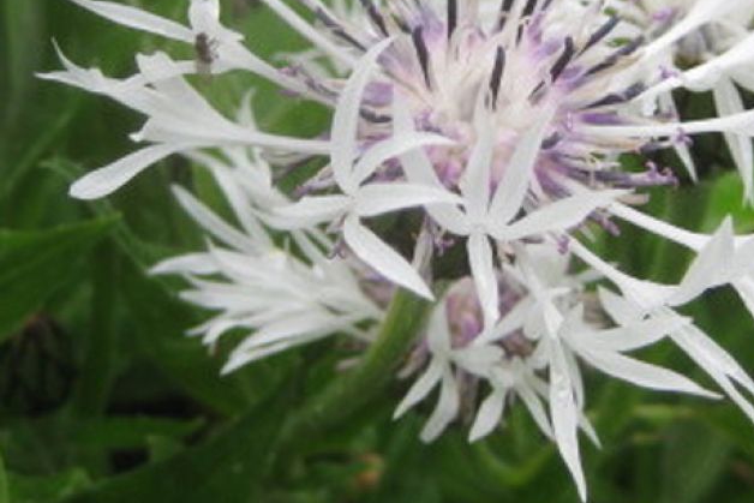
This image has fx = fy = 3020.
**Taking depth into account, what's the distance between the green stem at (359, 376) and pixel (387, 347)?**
0.6 centimeters.

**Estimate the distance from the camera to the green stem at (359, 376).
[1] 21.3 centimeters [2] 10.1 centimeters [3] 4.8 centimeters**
[1]

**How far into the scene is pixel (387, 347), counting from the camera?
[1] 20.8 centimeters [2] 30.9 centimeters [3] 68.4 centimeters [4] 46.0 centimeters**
[1]

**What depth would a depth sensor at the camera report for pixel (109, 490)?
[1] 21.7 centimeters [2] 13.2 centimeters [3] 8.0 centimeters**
[1]

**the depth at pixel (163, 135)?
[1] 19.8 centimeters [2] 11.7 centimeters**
[1]

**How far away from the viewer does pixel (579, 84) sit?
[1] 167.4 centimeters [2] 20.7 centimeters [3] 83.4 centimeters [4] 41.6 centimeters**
[2]

